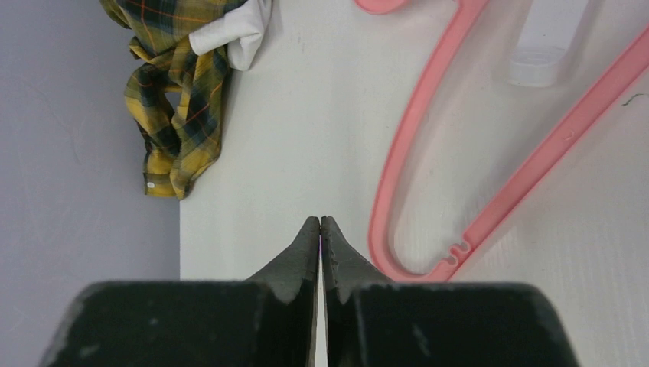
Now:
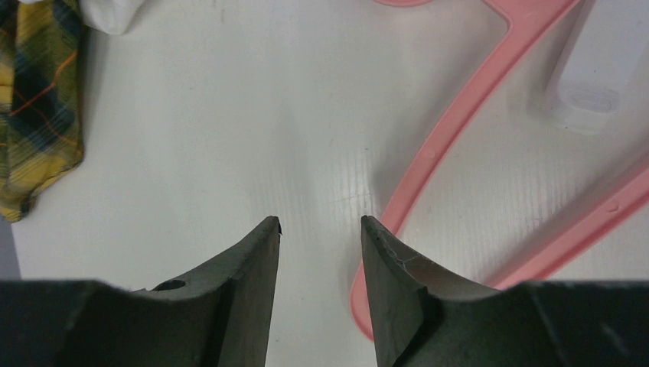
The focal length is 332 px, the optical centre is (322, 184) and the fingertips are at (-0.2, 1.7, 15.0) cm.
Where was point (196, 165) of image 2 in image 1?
[282, 152]
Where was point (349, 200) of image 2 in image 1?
[374, 168]
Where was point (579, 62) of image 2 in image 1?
[527, 29]
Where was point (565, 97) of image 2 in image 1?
[515, 58]
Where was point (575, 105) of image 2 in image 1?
[520, 62]
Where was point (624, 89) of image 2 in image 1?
[569, 44]
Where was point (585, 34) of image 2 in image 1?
[535, 8]
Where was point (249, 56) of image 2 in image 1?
[316, 72]
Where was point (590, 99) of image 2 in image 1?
[537, 57]
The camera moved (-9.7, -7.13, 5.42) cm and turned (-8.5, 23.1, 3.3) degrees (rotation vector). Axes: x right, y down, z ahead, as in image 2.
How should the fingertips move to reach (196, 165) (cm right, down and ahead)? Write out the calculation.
Same point in image 1: (282, 152)
Lens distortion: small
With the camera's turn undone = (282, 152) rotated by (8.5, -23.1, -3.3) degrees = (123, 99)
Shift in x = 123 - 196 = -73 px
Pixels from centre = 123 - 322 = -199 px
Depth = (focal length × move right - pixels from centre × move ahead) / shift = (332 × (-9.7) - (-199) × 5.42) / (-73) = (-3220.4 - (-1078.58)) / (-73) = -2141.82 / (-73) = 29.3 cm
Right of the camera = (x - centre x) × depth / focal length = (196 - 322) × 29.3 / 332 = -11.1 cm
Down from the camera = (y - centre y) × depth / focal length = (165 - 184) × 29.3 / 332 = -1.7 cm
From the fingertips = (right, down, depth) - fingertips = (-11.1, -1.7, 29.3) - (-0.2, 1.7, 15.0) = (-10.9, -3.4, 14.3) cm
Is that point where the fingertips would close? no
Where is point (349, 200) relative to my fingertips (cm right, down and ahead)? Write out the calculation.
Same point in image 1: (374, 168)
Lens distortion: small
With the camera's turn undone = (374, 168) rotated by (8.5, -23.1, -3.3) degrees = (235, 117)
Shift in x = 235 - 349 = -114 px
Pixels from centre = 235 - 322 = -87 px
Depth = (focal length × move right - pixels from centre × move ahead) / shift = (332 × (-9.7) - (-87) × 5.42) / (-114) = (-3220.4 - (-471.54)) / (-114) = -2748.86 / (-114) = 24.1 cm
Right of the camera = (x - centre x) × depth / focal length = (349 - 322) × 24.1 / 332 = 2.0 cm
Down from the camera = (y - centre y) × depth / focal length = (200 - 184) × 24.1 / 332 = 1.2 cm
From the fingertips = (right, down, depth) - fingertips = (2.0, 1.2, 24.1) - (-0.2, 1.7, 15.0) = (2.2, -0.5, 9.1) cm
Is that point where the fingertips would close? no
